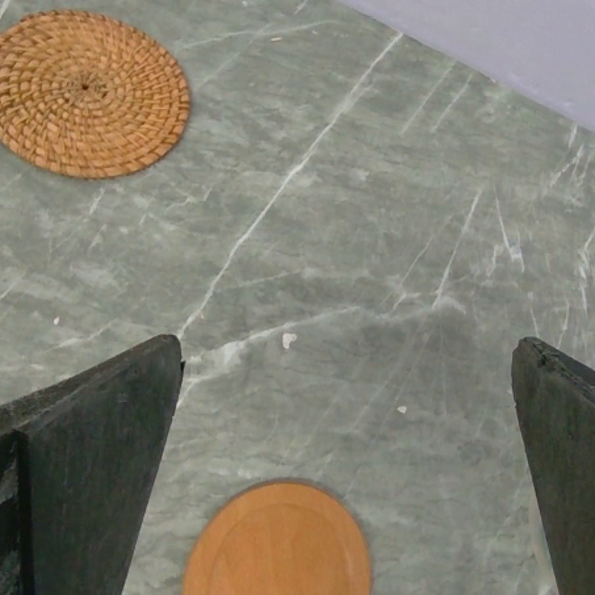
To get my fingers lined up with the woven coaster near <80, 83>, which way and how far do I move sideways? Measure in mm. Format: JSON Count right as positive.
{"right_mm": -155}
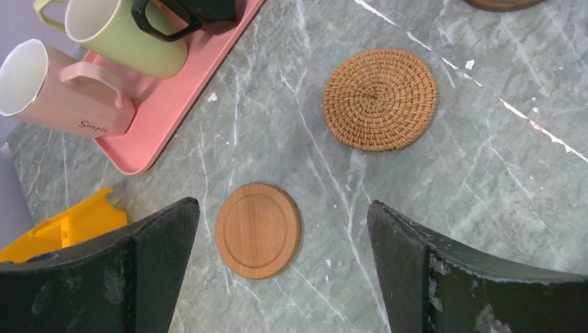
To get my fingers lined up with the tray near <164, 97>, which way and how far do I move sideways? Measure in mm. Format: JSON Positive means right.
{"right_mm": -156}
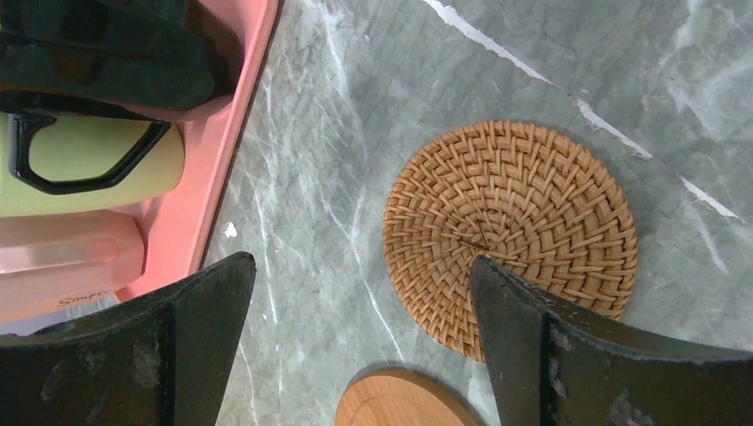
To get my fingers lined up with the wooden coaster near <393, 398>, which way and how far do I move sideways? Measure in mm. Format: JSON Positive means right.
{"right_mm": 15}
